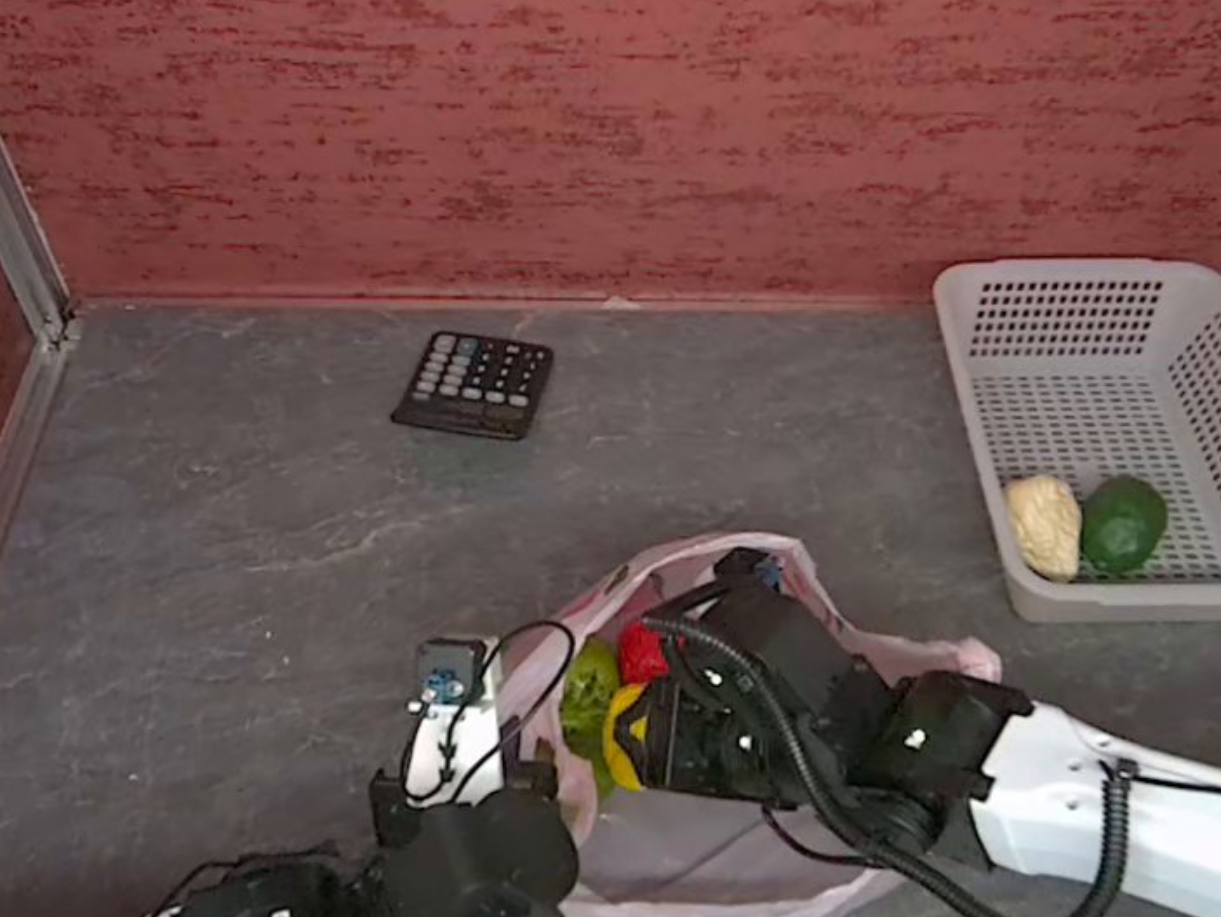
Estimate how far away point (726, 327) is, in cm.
123.6
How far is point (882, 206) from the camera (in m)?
1.182
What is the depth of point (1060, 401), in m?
1.163
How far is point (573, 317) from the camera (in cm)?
124.2
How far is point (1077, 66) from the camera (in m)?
1.065
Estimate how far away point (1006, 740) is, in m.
0.571
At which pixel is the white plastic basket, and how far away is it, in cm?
(1155, 371), 118.1 cm
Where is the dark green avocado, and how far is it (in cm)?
(1124, 522), 100.1 cm
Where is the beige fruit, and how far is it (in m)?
(1046, 519), 1.012 m
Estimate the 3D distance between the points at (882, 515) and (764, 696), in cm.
51.7
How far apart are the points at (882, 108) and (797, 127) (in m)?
0.074
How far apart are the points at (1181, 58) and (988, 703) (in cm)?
71.1
